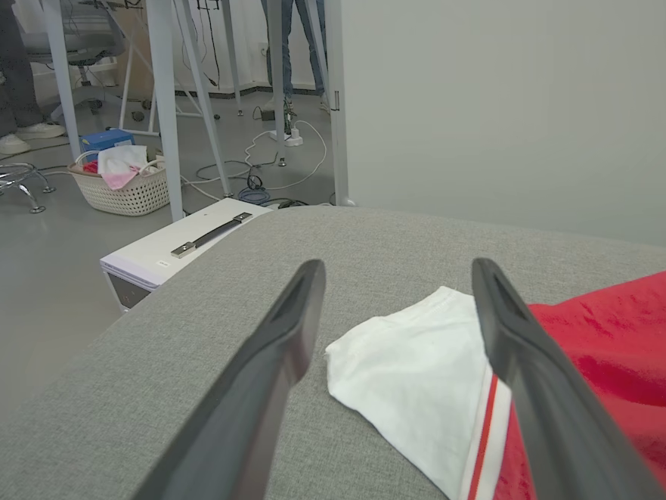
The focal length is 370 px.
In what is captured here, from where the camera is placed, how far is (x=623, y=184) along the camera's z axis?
0.546 m

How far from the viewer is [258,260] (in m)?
0.397

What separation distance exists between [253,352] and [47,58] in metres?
2.874

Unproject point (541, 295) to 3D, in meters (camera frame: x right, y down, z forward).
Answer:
(0.179, 0.039, 0.296)

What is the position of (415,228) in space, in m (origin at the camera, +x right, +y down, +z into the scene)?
(0.097, -0.026, 0.425)

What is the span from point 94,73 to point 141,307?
281.8 cm

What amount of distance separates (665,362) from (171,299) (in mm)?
390

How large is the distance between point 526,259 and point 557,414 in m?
0.325

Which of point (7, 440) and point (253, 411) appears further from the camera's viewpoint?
point (7, 440)

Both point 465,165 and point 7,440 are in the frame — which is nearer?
point 7,440

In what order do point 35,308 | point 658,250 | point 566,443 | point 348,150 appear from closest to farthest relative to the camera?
point 566,443, point 658,250, point 348,150, point 35,308

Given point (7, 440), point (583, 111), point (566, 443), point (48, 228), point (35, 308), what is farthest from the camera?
point (48, 228)

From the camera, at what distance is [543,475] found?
0.060 m

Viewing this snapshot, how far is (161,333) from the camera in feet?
1.050

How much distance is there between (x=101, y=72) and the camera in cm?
253.7

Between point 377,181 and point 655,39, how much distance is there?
0.485 m

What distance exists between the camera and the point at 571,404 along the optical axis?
60 millimetres

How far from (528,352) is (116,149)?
1.616 metres

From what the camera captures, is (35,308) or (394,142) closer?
(394,142)

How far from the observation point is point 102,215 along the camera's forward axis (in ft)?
4.566

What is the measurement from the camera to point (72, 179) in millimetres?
1717

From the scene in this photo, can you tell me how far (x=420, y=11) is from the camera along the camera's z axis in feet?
1.791

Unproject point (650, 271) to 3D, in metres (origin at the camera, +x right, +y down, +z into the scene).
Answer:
(0.306, 0.021, 0.316)
